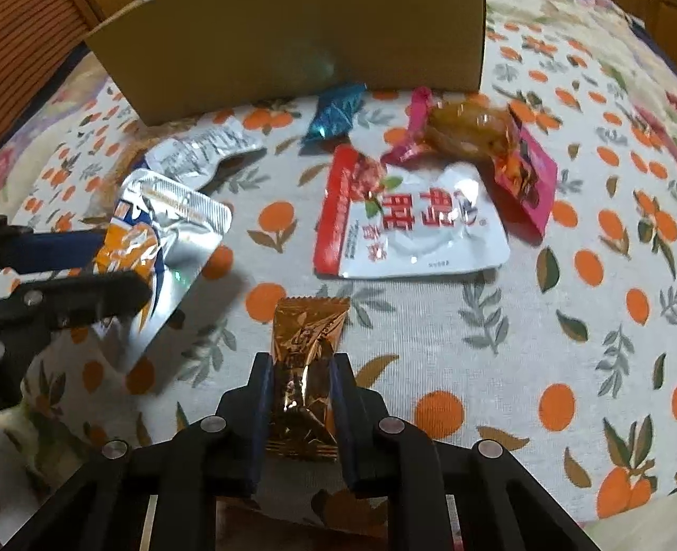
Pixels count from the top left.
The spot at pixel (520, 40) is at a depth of 25.6 centimetres.
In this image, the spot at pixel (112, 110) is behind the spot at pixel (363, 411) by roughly 23.6 centimetres.
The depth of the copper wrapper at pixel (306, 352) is 12.0 centimetres.
